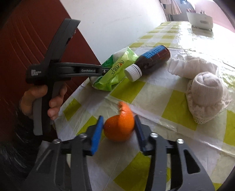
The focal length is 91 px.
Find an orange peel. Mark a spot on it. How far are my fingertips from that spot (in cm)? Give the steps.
Where the fingertips would meet: pixel (118, 121), depth ≈ 12.9 cm
Orange peel: pixel (119, 126), depth ≈ 9.8 cm
Ahead = object depth - fingertip depth = 9.8 - 12.9 = -3.1 cm
Right of the fingertips ≈ 0.1 cm
Down from the fingertips ≈ -0.3 cm
Straight-line distance = √(ahead² + right² + down²) = √((-3.1)² + 0.1² + (-0.3)²) = 3.1 cm
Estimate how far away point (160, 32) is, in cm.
37.7
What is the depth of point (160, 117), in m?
0.126
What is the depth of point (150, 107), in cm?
14.5
